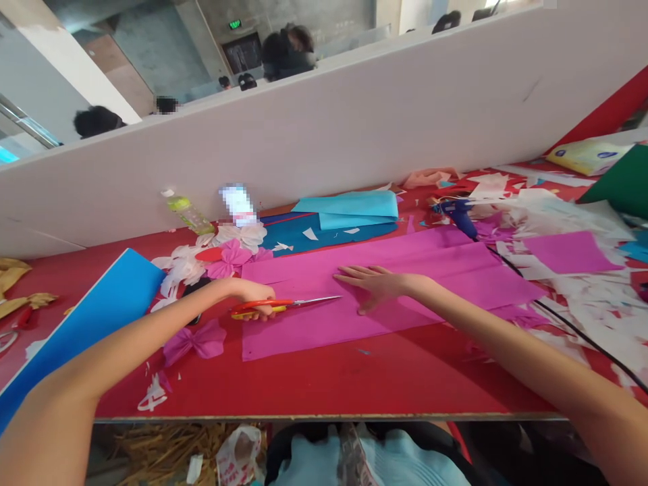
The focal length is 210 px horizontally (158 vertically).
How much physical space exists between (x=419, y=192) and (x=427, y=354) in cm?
53.9

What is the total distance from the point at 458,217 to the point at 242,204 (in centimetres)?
51.8

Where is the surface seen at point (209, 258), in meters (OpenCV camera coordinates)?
(-0.306, 0.054, 0.522)

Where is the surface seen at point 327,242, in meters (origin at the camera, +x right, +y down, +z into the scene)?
(0.006, -0.002, 0.548)

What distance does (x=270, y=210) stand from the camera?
25.19 inches

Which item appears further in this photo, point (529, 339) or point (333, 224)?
point (333, 224)

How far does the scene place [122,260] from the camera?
15.46 inches

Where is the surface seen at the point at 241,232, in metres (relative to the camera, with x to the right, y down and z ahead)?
(-0.238, -0.042, 0.582)

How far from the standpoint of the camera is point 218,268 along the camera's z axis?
49.8cm

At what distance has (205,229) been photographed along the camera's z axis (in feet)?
2.079

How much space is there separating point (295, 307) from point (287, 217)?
1.126 feet

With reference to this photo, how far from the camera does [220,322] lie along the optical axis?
15.79 inches

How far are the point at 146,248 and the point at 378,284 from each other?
78.5 cm

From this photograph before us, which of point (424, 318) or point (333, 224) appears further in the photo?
point (333, 224)

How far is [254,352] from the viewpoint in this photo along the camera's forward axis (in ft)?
1.152

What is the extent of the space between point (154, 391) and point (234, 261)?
1.150ft

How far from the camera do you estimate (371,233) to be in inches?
21.82

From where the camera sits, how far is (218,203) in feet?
2.002

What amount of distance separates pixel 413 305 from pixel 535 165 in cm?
66.6

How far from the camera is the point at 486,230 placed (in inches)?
20.62

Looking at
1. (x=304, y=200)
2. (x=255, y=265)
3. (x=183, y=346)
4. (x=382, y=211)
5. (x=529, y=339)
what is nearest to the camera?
(x=529, y=339)

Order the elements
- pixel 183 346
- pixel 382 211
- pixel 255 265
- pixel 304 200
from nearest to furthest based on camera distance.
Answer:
pixel 183 346
pixel 255 265
pixel 382 211
pixel 304 200

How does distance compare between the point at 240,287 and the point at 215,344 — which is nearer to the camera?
the point at 240,287
